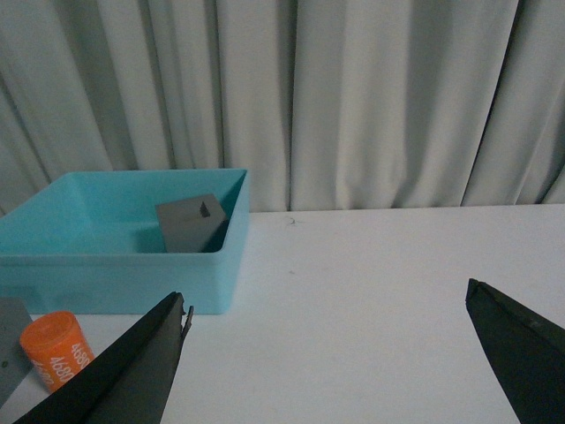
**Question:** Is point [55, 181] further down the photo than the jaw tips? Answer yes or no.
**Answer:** No.

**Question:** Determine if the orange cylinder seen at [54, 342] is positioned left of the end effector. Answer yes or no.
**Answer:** yes

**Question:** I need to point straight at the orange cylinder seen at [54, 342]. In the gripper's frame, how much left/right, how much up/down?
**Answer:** 21.8 centimetres left, 19.0 centimetres down.

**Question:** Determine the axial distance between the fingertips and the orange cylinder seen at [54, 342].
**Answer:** 14.2 centimetres forward.

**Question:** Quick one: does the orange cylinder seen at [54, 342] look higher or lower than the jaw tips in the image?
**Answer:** Lower.

